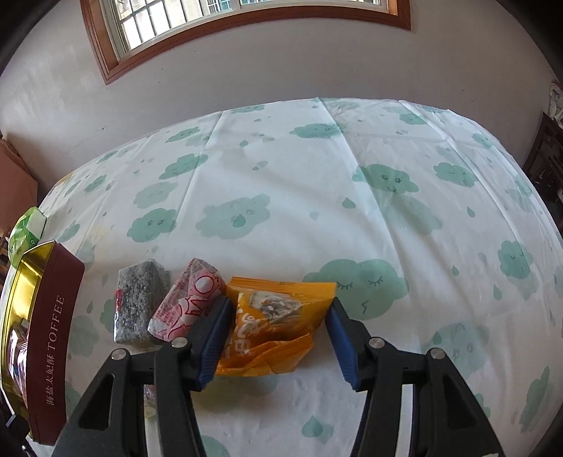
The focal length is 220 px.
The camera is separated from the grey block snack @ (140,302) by 11.5 centimetres.
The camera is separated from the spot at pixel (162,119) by 89.5 centimetres.
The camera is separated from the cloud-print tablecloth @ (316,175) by 19.6 centimetres.
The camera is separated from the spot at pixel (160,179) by 24.0 centimetres.
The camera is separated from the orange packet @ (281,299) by 9.9 centimetres.
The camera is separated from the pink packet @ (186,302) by 10.7 centimetres.
